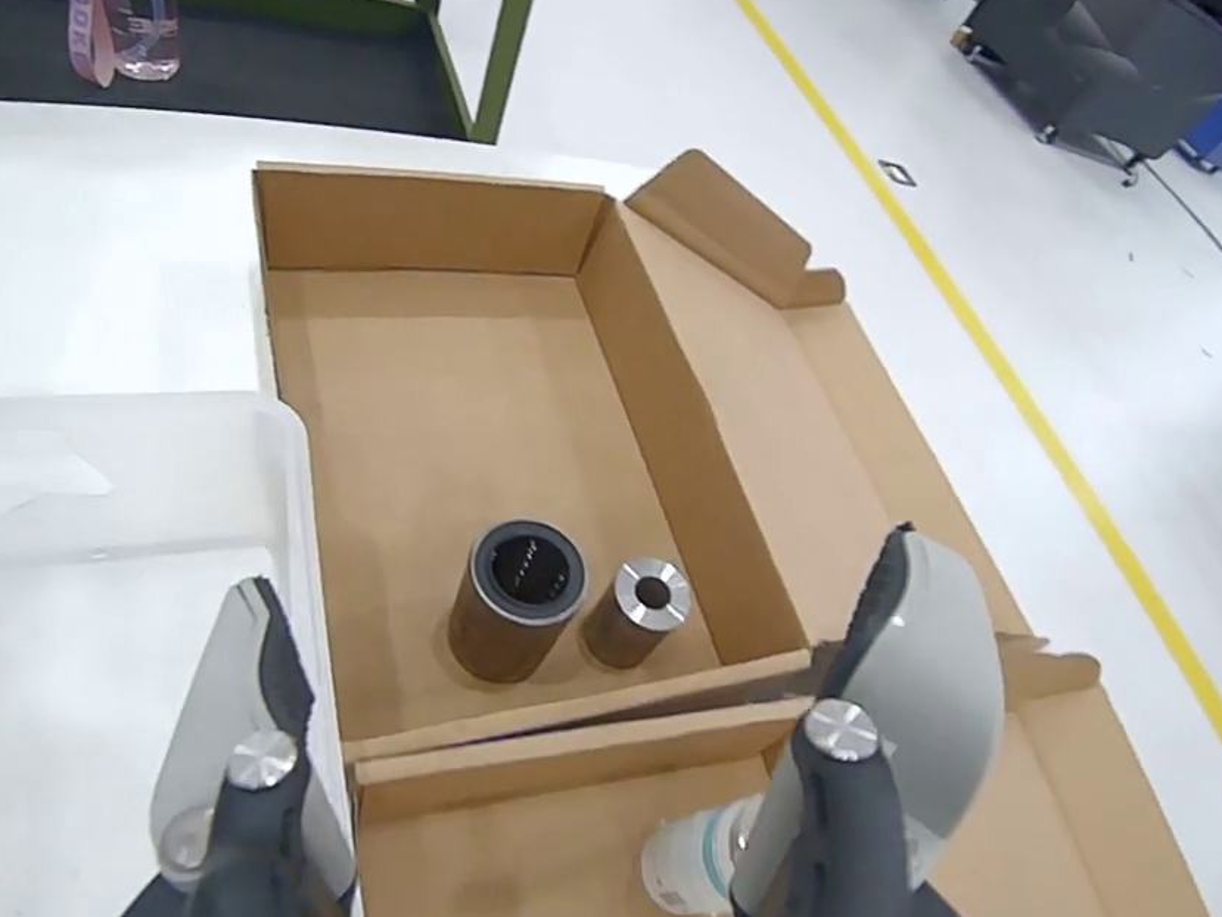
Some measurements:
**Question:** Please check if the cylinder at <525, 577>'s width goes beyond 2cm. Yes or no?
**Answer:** yes

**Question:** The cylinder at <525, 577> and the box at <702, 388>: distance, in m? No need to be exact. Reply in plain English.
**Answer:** The actual distance between the cylinder at <525, 577> and the box at <702, 388> is close to 0.15m.

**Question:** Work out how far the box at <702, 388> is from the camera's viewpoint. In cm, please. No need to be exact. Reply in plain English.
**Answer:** The box at <702, 388> lies at roughly 38cm from the camera.

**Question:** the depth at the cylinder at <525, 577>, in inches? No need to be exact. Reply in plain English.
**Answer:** In camera coordinates, the cylinder at <525, 577> has a depth of 12in.

